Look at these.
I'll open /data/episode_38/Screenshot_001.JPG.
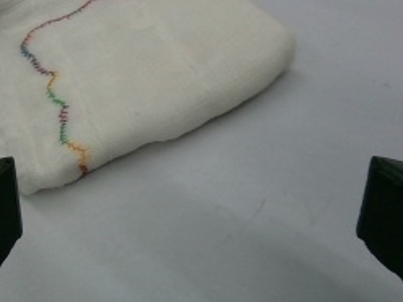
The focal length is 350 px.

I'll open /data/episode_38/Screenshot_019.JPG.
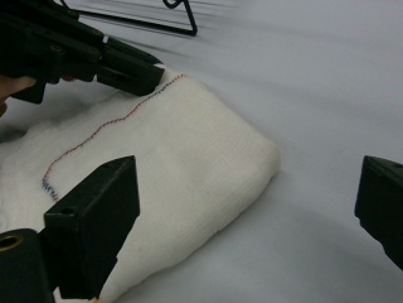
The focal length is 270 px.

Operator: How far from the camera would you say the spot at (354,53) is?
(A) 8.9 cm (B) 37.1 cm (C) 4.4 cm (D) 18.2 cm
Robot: (D) 18.2 cm
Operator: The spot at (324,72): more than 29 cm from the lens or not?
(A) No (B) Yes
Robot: (A) No
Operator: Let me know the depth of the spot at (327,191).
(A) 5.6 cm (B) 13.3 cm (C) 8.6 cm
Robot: (B) 13.3 cm
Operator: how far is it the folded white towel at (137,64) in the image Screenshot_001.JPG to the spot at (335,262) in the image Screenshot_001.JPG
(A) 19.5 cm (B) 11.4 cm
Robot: (B) 11.4 cm
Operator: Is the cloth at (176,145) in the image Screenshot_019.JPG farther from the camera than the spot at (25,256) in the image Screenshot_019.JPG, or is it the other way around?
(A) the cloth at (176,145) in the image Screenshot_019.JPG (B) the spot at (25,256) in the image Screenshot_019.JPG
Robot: (A) the cloth at (176,145) in the image Screenshot_019.JPG
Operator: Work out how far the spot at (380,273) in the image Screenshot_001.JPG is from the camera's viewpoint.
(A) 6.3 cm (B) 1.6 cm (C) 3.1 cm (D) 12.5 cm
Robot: (D) 12.5 cm
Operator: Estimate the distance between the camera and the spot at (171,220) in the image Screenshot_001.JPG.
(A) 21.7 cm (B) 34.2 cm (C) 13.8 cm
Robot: (C) 13.8 cm
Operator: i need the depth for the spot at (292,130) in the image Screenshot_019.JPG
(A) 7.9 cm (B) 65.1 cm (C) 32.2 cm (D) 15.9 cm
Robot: (D) 15.9 cm
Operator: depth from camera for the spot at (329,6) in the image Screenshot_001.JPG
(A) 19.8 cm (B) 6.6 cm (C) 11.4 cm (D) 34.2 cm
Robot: (A) 19.8 cm
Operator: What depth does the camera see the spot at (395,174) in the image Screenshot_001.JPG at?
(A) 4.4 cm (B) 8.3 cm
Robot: (B) 8.3 cm
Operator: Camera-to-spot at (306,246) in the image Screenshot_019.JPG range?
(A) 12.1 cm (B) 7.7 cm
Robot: (A) 12.1 cm
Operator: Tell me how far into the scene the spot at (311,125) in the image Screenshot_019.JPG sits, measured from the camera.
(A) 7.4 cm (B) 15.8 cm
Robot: (B) 15.8 cm
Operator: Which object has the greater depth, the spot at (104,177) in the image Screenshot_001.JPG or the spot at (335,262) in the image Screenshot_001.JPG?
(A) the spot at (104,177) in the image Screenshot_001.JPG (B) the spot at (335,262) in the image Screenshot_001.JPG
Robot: (A) the spot at (104,177) in the image Screenshot_001.JPG
